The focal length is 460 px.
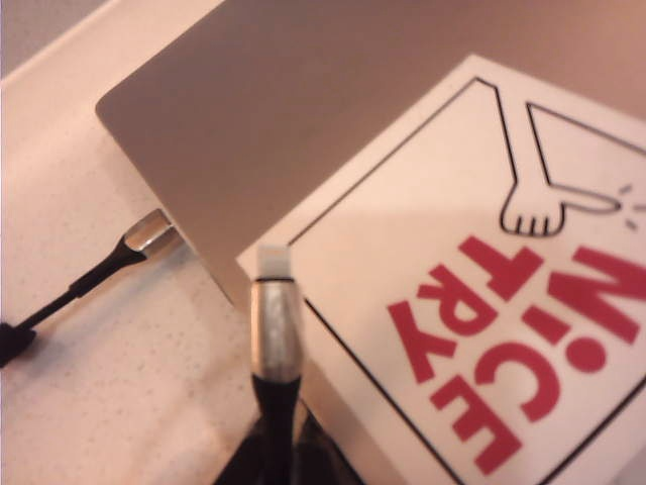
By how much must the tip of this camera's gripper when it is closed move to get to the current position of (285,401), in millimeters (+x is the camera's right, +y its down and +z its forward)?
(0, -8, -8)

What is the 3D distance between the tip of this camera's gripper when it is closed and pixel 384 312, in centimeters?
3.2

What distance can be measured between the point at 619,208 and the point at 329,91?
0.306 feet

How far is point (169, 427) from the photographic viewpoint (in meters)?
0.130

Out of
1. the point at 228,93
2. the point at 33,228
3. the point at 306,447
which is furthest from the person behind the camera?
the point at 33,228

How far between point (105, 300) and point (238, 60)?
0.346ft

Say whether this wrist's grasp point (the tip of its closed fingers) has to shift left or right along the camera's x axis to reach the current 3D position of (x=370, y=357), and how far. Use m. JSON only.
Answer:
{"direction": "right", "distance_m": 0.018}

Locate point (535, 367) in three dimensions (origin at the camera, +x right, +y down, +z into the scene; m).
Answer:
(0.039, 0.023, 0.087)

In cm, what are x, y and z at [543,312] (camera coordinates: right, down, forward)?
(4.2, 1.4, 9.2)

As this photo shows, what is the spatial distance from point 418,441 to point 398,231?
0.048m

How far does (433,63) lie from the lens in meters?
0.143

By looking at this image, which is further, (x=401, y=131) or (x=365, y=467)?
(x=401, y=131)

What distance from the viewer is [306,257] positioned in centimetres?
11.9

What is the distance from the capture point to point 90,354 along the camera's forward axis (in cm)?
15.5

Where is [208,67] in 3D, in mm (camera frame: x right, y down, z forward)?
(-51, -72, 189)

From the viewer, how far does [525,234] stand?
102mm

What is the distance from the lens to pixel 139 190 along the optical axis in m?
0.196

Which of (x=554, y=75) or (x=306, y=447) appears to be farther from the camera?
(x=554, y=75)

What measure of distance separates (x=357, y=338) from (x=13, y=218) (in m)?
0.196

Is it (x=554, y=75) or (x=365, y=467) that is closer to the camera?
(x=365, y=467)

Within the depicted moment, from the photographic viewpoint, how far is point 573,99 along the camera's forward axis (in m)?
0.118

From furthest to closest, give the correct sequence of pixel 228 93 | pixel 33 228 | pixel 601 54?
pixel 33 228
pixel 228 93
pixel 601 54

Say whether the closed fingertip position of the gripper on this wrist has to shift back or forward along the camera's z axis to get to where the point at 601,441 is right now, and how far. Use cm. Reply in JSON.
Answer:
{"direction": "back", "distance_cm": 1.7}

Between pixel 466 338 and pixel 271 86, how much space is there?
11.6 cm

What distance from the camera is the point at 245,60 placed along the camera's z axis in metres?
0.182

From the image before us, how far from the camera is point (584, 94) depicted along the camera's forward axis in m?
0.117

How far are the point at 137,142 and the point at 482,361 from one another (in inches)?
5.81
